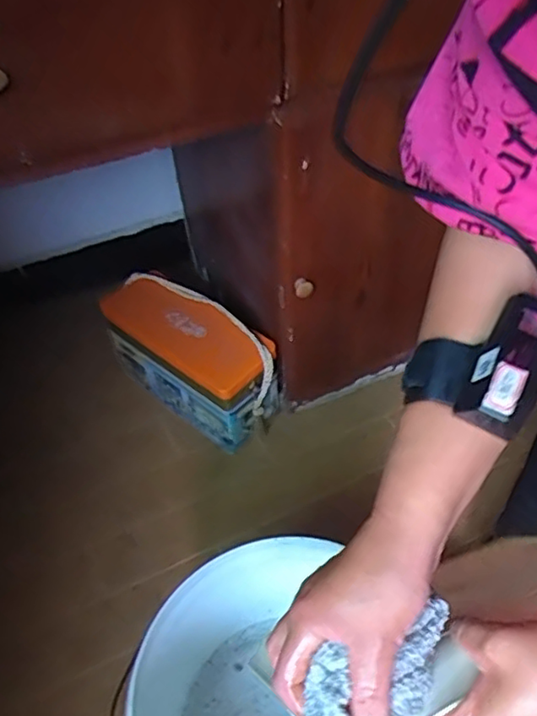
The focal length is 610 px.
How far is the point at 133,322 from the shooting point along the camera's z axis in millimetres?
1091

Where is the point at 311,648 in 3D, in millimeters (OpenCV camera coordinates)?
(23, 156, 304)

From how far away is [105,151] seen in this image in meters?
0.700

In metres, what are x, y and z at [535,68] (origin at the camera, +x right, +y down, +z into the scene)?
(0.112, -0.117, 0.268)

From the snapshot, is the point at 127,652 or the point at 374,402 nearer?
the point at 127,652

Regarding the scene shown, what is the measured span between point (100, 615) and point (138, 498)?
207mm

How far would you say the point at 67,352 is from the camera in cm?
123.1

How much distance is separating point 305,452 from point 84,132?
64.9 centimetres

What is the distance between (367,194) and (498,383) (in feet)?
2.094

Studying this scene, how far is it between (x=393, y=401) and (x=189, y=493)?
424 mm

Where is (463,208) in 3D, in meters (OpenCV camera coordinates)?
(0.107, -0.079, 0.342)

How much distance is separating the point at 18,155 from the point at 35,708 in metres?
0.720

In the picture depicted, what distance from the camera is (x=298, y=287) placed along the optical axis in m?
0.915

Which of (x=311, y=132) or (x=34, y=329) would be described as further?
(x=34, y=329)

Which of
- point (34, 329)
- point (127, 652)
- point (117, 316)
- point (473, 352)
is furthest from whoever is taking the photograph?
point (34, 329)

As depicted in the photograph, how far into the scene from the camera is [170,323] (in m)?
1.086

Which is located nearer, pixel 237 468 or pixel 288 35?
pixel 288 35

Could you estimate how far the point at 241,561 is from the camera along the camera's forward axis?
2.073 feet

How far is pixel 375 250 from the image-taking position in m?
0.935

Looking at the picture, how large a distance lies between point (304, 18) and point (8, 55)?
11.49 inches

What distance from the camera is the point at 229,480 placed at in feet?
3.571

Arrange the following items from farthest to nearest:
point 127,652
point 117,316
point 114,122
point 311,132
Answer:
point 117,316 > point 127,652 > point 311,132 > point 114,122

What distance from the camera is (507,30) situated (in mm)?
259
